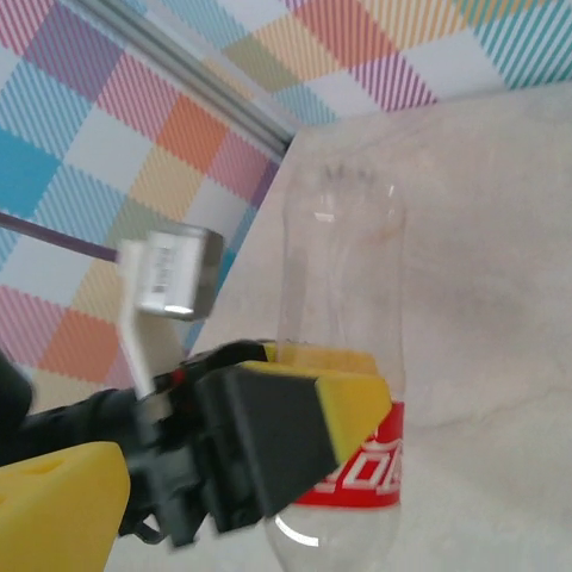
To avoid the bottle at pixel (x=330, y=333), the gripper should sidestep right.
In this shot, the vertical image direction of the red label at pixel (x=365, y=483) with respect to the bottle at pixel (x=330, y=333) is down.
